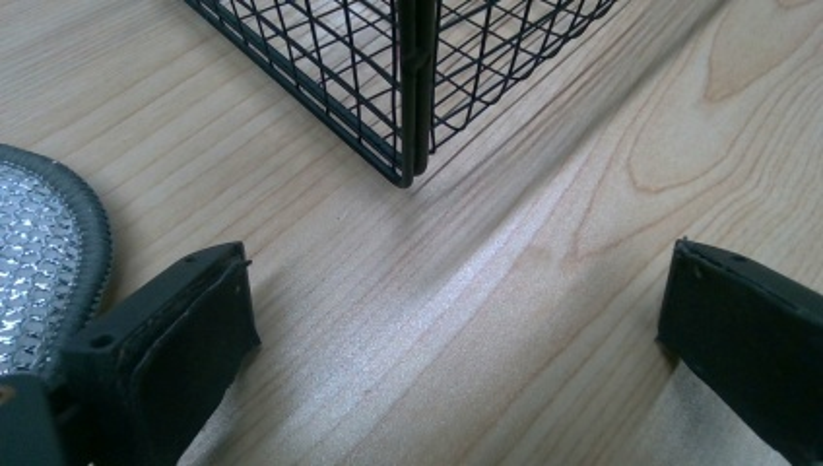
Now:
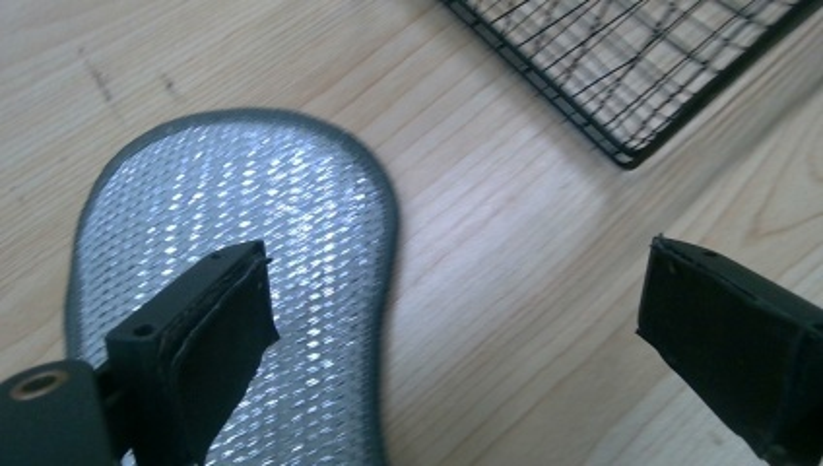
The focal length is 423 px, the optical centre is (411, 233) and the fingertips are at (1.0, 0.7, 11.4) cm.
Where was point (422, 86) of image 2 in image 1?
[188, 114]
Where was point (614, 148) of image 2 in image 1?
[386, 163]
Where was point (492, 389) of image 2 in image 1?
out of view
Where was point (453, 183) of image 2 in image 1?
[207, 220]
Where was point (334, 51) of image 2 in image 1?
[91, 81]
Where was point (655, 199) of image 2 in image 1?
[455, 221]
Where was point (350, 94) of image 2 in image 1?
[100, 126]
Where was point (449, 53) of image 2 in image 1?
[227, 78]
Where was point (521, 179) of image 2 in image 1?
[292, 211]
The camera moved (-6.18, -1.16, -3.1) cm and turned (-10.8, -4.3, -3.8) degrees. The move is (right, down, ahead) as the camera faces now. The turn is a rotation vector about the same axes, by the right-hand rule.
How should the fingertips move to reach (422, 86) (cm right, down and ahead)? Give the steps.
Same point in image 1: (188, 114)
Lens distortion: small
With the camera's turn undone = (188, 114) rotated by (10.8, 4.3, 3.8) degrees = (223, 14)
Shift in x = 223 - 422 = -199 px
Pixels from centre = 223 - 411 = -188 px
Depth = (focal length * move right - pixels from centre * move ahead) / shift = (423 * (-6.18) - (-188) * (-3.1)) / (-199) = (-2614.14 - 582.8) / (-199) = -3196.94 / (-199) = 16.1 cm
Right of the camera = (x - centre x) * depth / focal length = (422 - 411) * 16.1 / 423 = 0.4 cm
Down from the camera = (y - centre y) * depth / focal length = (86 - 233) * 16.1 / 423 = -5.6 cm
From the fingertips = (right, down, depth) - fingertips = (0.4, -5.6, 16.1) - (1.0, 0.7, 11.4) = (-0.6, -6.3, 4.7) cm
Would the fingertips close on that exact spot? no
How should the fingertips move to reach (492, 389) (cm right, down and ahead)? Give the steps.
Same point in image 1: out of view, so can't triangulate
Depth ~ 13.3 cm
Right of the camera = (x - centre x) * depth / focal length = (492 - 411) * 13.3 / 423 = 2.5 cm
Down from the camera = (y - centre y) * depth / focal length = (389 - 233) * 13.3 / 423 = 4.9 cm
From the fingertips = (right, down, depth) - fingertips = (2.5, 4.9, 13.3) - (1.0, 0.7, 11.4) = (1.5, 4.2, 1.9) cm
Would the fingertips close on that exact spot? no
